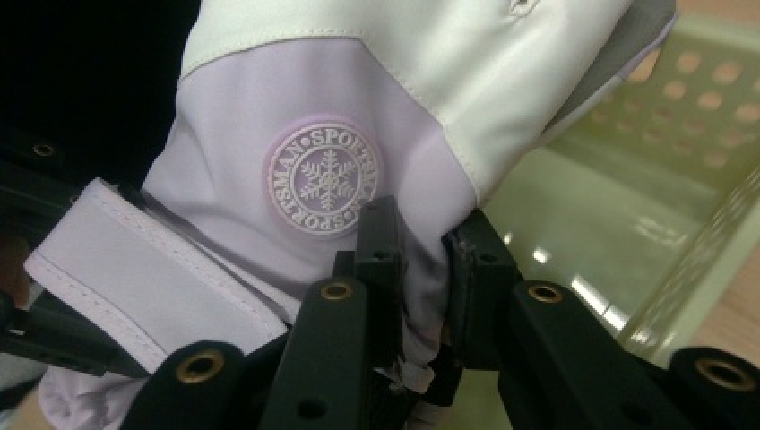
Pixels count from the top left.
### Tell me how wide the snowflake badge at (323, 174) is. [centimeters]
It's about 2.3 centimetres across.

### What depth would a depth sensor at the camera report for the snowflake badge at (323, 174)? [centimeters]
The camera is 8.6 centimetres from the snowflake badge at (323, 174).

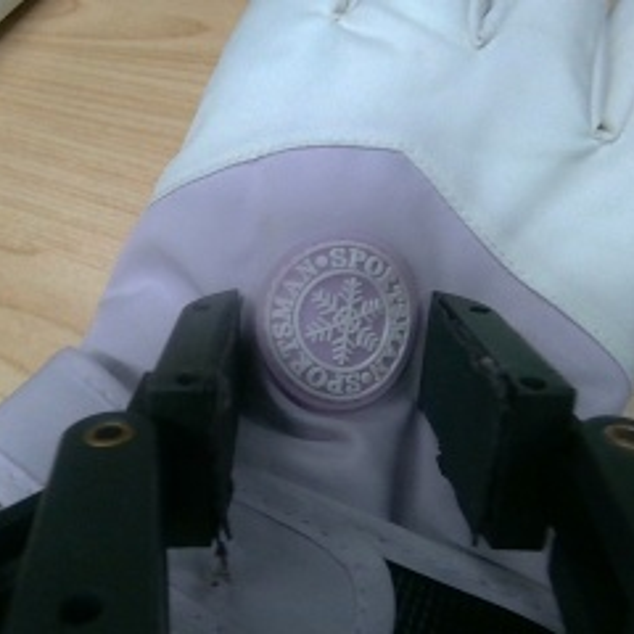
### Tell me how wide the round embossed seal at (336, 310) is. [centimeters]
It's about 2.5 centimetres across.

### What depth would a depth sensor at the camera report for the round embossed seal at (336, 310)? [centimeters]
The camera is 9.4 centimetres from the round embossed seal at (336, 310).

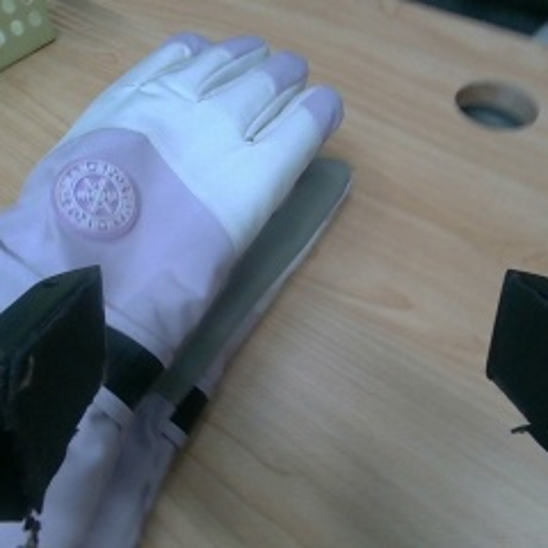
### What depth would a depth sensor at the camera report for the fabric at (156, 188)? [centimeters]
The camera is 18.2 centimetres from the fabric at (156, 188).

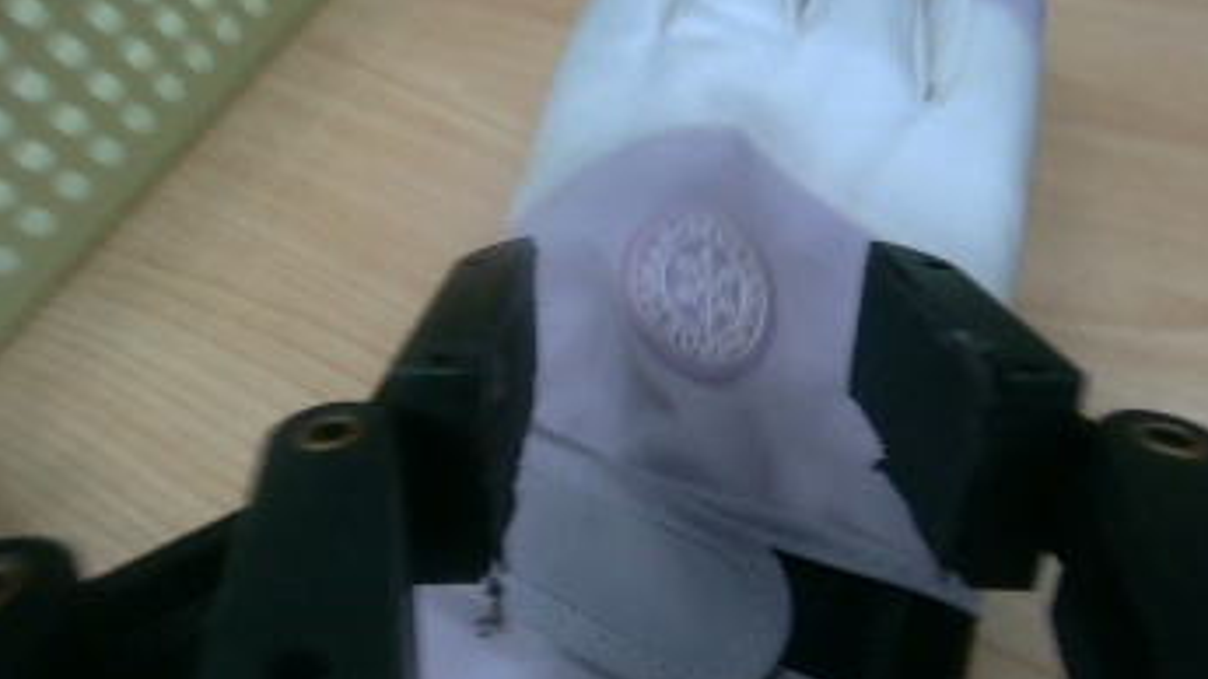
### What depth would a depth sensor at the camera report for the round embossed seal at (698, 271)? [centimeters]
The camera is 11.4 centimetres from the round embossed seal at (698, 271).

